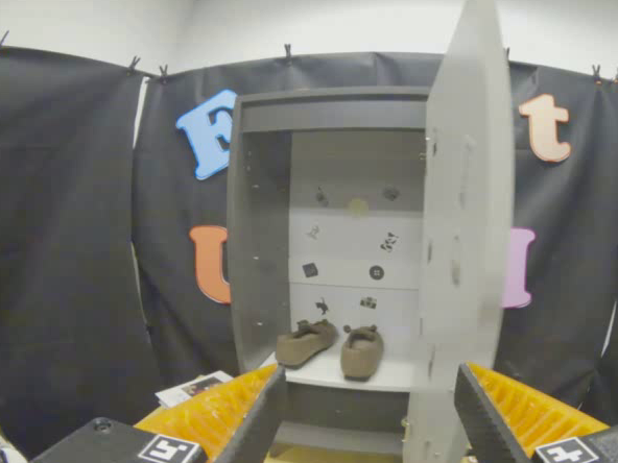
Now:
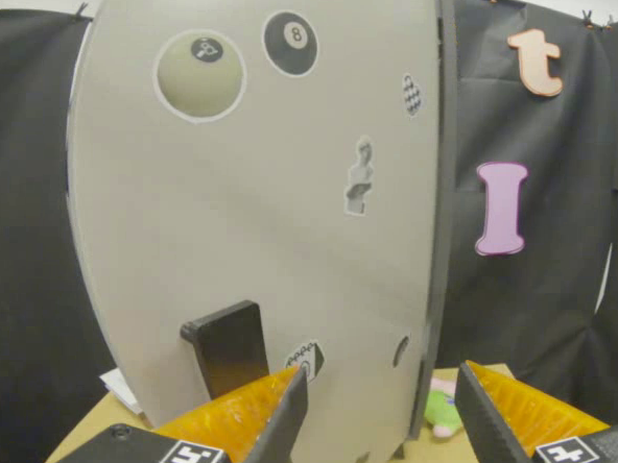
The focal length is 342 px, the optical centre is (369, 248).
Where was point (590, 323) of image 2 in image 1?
[596, 367]
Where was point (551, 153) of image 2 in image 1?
[559, 215]
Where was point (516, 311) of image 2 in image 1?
[526, 357]
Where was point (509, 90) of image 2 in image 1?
[521, 158]
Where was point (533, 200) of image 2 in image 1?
[542, 260]
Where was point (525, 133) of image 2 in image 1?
[535, 198]
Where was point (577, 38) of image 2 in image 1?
[586, 96]
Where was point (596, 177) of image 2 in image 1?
[602, 234]
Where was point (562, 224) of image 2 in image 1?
[569, 279]
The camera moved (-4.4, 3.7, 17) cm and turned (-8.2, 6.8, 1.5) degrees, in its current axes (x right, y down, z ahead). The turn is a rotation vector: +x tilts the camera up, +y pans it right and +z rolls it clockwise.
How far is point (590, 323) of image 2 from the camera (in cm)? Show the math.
Same point in image 1: (596, 367)
Lens distortion: too large to triangulate
Depth by eye ≈ 108.7 cm
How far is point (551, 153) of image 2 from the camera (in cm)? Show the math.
Same point in image 1: (559, 215)
Lens distortion: too large to triangulate
Depth by eye ≈ 92.2 cm
